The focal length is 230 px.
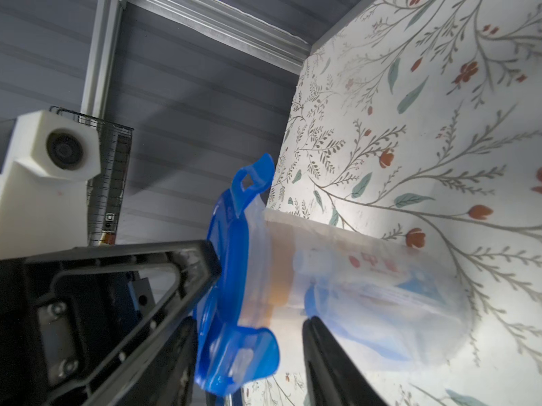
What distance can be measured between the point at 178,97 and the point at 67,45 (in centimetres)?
20.9

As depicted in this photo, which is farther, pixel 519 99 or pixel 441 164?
pixel 441 164

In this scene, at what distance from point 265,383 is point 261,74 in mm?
544

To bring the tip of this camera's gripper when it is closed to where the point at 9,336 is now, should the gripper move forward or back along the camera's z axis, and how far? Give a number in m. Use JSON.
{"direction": "back", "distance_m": 0.019}

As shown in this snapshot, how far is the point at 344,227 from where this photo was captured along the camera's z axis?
25.1 centimetres

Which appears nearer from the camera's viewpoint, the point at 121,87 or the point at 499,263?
the point at 499,263

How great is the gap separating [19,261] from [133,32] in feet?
1.635

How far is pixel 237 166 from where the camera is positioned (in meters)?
0.525

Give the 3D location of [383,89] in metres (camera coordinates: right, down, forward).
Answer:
(0.112, -0.108, 0.239)

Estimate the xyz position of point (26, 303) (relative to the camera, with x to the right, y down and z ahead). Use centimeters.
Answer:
(-9.5, 3.7, 8.1)

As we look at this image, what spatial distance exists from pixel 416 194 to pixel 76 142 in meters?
0.232

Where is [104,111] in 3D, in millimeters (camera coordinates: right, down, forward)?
(-324, -165, 414)

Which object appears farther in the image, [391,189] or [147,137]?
[147,137]

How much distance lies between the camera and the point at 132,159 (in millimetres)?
453

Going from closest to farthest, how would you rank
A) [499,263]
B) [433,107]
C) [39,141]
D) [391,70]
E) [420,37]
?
[39,141]
[499,263]
[433,107]
[420,37]
[391,70]

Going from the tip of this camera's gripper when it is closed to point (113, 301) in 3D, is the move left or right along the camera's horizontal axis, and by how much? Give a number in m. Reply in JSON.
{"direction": "left", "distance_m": 0.068}

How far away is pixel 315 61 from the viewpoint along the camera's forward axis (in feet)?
1.331

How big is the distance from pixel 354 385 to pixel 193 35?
566 millimetres

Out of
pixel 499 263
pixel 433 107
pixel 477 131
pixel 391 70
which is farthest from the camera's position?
pixel 391 70

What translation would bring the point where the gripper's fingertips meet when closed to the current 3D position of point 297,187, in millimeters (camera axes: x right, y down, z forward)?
(48, -73, 279)

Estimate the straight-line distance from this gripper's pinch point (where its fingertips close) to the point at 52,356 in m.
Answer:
0.077

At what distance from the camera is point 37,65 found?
38.1cm

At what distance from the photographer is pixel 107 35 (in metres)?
0.383

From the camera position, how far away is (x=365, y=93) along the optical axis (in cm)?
26.4

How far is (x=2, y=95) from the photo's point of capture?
14.63 inches

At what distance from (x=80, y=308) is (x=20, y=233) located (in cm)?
5.3

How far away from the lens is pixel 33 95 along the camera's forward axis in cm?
38.5
